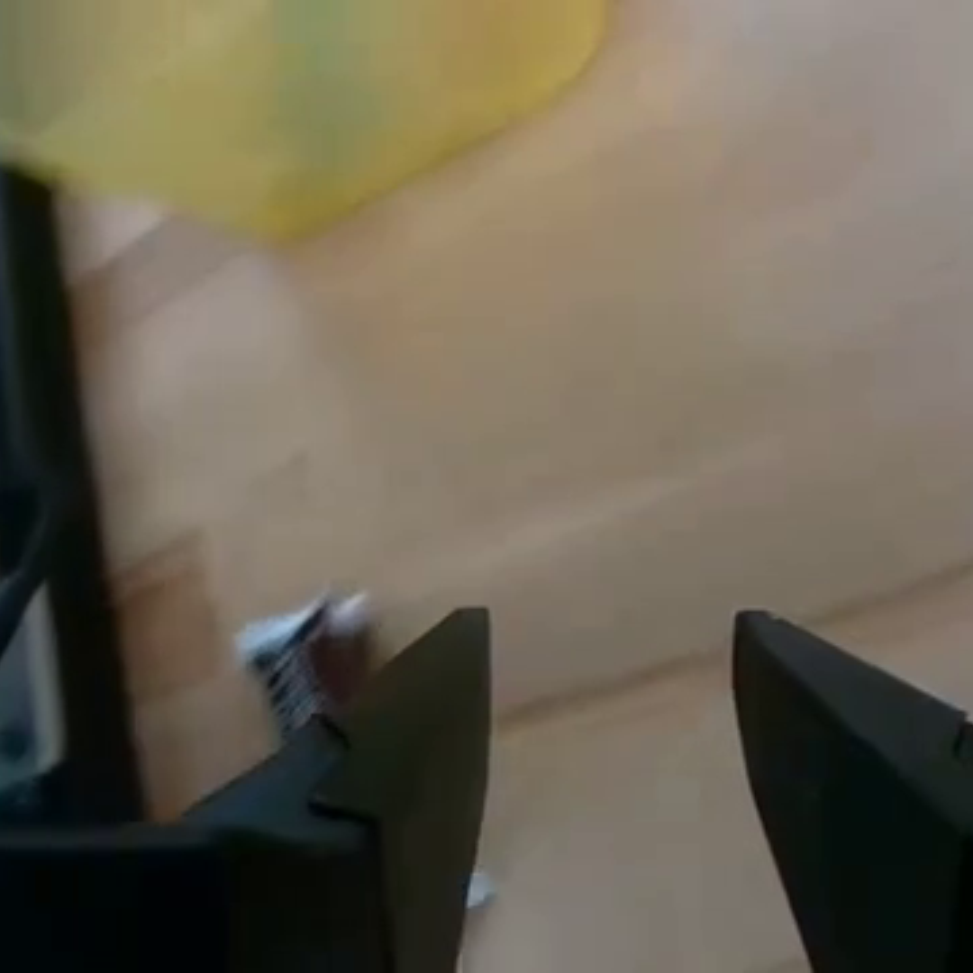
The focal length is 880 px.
Seen from the wrist camera, the yellow bin at x=252, y=109 is offset from the fingertips by 67 mm to the left.
The up/down offset of the yellow bin at x=252, y=109 from the tool axis, in the end effector's frame, is 68 mm up.
The remaining forward travel before the fingers are even with the yellow bin at x=252, y=109 is 94 mm.
